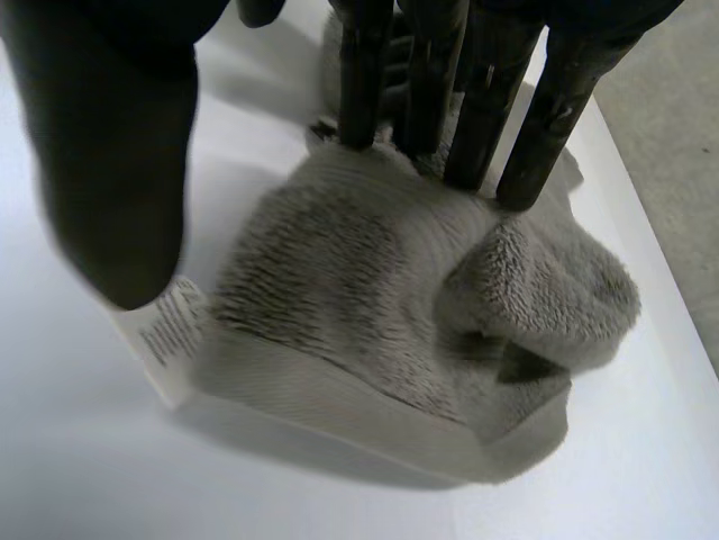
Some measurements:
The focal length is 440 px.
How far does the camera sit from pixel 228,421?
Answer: 6.6 in
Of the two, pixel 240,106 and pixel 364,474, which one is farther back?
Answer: pixel 240,106
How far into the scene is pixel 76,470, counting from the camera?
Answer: 5.5 in
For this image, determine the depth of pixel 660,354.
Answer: 18.3 in
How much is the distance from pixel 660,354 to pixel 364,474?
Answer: 16.6 in
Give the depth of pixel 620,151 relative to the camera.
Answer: 28.6 in
